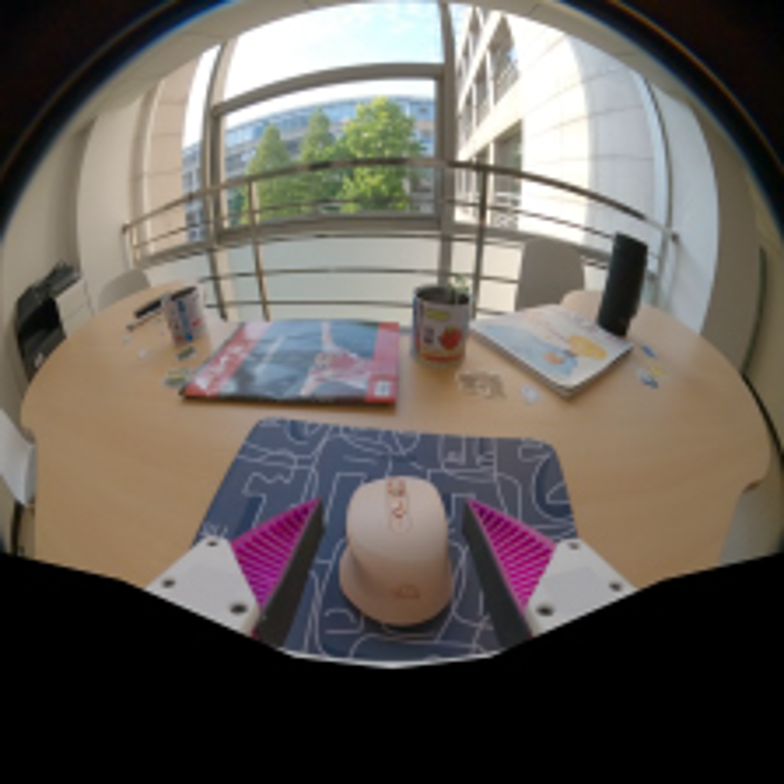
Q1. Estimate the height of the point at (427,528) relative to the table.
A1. About 2.0 inches.

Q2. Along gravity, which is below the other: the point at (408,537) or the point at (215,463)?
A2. The point at (215,463).

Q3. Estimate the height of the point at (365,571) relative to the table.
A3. About 1.6 inches.

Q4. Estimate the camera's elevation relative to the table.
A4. About 8.3 inches.

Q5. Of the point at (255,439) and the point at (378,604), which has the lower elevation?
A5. The point at (255,439).

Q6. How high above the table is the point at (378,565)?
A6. About 1.8 inches.

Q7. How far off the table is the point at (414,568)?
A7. About 1.8 inches.

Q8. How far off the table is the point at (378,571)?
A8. About 1.7 inches.

